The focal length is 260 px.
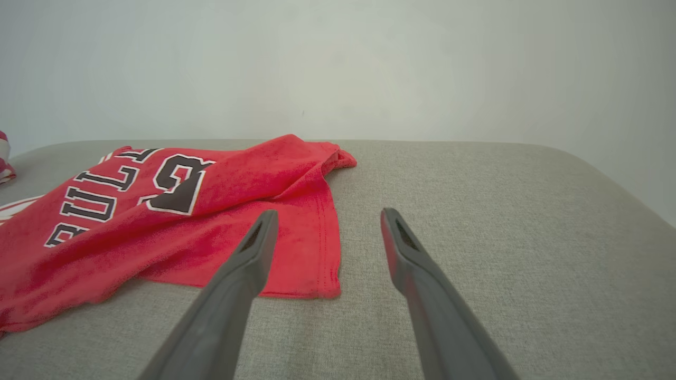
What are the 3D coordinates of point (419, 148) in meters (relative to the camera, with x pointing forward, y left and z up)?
(0.395, -0.123, 0.092)

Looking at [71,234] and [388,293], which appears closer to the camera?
[388,293]

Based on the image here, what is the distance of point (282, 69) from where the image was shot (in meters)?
0.536

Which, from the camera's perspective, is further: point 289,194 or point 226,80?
point 226,80

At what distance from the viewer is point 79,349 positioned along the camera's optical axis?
16.4 cm

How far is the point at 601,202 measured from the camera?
273mm

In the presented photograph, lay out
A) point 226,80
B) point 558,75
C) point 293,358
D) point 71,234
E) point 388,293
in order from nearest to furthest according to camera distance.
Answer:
1. point 293,358
2. point 388,293
3. point 71,234
4. point 558,75
5. point 226,80

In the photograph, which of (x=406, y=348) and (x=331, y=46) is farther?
(x=331, y=46)

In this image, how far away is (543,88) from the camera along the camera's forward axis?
1.595 ft

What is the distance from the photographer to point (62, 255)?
195 millimetres

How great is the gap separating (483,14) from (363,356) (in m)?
0.566

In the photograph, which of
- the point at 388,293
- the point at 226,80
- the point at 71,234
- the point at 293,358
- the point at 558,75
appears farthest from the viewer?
the point at 226,80

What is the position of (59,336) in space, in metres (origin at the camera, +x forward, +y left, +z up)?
(0.171, 0.197, -0.091)

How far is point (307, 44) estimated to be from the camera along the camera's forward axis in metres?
0.504

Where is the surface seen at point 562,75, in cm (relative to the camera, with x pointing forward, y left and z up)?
(47.0, -42.2, 24.9)

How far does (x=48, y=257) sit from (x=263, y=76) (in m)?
0.484

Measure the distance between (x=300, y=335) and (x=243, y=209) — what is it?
0.127 meters

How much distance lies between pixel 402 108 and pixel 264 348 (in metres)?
0.518

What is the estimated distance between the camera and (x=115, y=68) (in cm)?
58.1

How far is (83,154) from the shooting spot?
42.2 cm

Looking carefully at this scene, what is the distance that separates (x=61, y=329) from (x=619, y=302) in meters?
0.404

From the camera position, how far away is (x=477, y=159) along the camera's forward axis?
1.161ft

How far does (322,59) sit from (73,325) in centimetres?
53.6
